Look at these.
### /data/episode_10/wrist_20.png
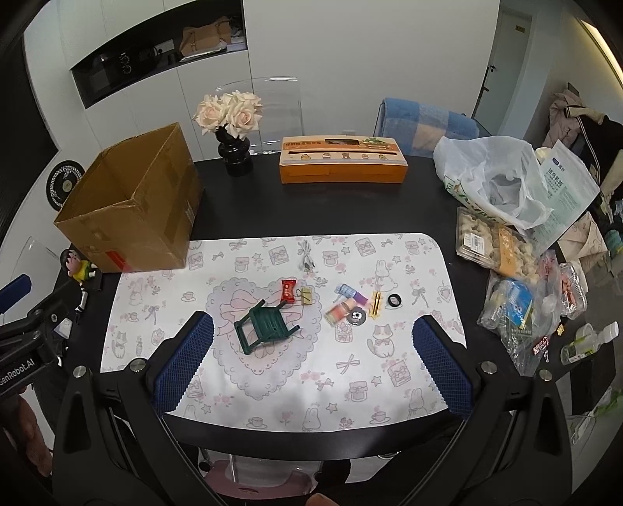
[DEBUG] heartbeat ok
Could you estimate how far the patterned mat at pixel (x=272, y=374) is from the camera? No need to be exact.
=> Around 37cm.
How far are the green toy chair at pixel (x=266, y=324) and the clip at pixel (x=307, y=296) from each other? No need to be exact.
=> ~10cm
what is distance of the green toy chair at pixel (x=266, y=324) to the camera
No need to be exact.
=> Roughly 39cm from the viewpoint.
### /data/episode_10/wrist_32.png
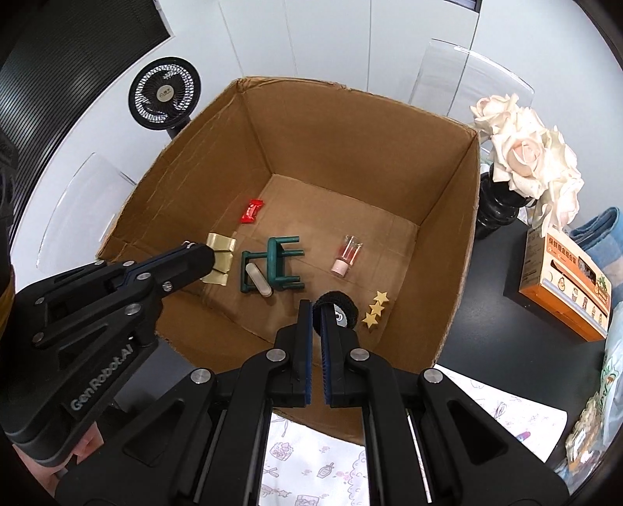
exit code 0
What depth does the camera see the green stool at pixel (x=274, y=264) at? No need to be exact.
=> 30cm or so.
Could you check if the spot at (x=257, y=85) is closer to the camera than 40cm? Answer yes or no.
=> yes
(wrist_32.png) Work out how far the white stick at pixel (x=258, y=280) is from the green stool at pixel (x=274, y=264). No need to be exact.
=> About 5cm, straight-line.
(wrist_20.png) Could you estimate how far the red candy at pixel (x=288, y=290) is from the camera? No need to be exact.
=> Estimated at 45cm.
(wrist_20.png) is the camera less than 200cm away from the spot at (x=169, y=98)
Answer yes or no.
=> yes
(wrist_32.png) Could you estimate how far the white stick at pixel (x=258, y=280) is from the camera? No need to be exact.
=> 33cm, roughly.
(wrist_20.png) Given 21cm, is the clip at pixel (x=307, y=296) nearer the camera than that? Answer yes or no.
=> no
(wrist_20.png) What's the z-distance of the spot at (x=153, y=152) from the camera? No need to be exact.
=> Around 55cm.
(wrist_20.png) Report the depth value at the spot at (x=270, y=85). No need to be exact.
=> I'd say 113cm.
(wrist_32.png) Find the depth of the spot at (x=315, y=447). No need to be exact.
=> I'd estimate 27cm.
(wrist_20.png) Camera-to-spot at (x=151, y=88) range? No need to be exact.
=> The depth is 106cm.
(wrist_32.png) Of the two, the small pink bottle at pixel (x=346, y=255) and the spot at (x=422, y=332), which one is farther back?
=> That's the small pink bottle at pixel (x=346, y=255).
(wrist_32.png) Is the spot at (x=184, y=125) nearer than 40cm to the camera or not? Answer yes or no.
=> no
